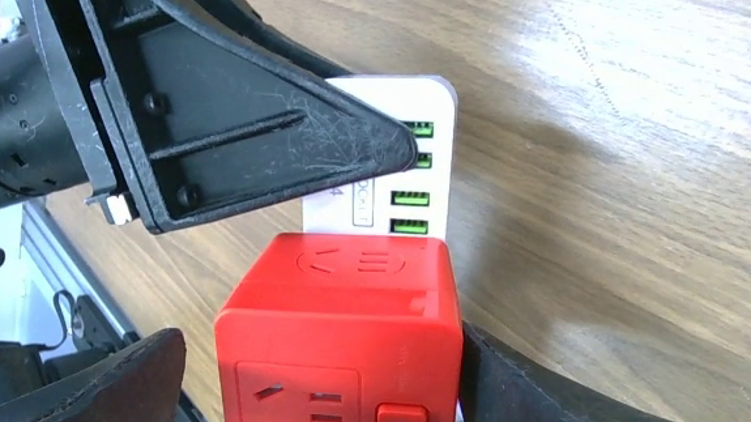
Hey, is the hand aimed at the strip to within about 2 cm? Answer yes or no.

no

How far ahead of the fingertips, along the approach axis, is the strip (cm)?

6.2 cm

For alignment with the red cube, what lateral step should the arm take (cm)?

right: 0.6 cm

